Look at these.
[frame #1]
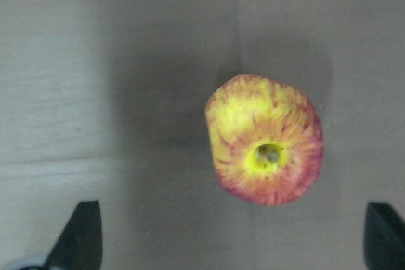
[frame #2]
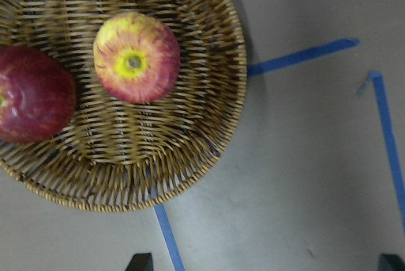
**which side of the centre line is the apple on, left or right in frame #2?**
left

